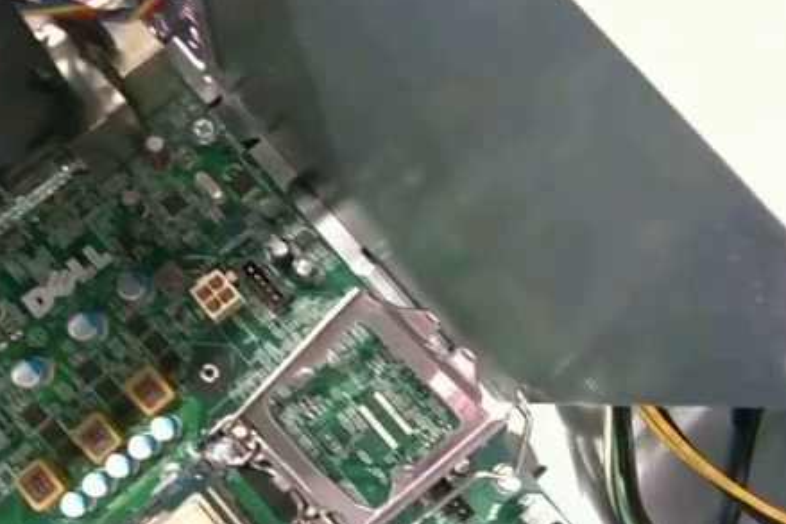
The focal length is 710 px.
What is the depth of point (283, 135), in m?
0.200
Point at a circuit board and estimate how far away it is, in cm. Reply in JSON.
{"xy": [113, 295], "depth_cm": 19.9}
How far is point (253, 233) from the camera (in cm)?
20.5
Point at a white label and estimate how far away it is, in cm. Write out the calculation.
Pixel: (77, 272)
Edge pixels: (27, 310), (100, 252)
Span in pixels = √((100 − 27)² + (310 − 252)²) = 93 px
Physical span ≈ 2.5 cm
Distance = focal length × physical span / span in pixels = 710 × 2.5 / 93 = 19.1 cm
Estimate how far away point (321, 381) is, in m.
0.200
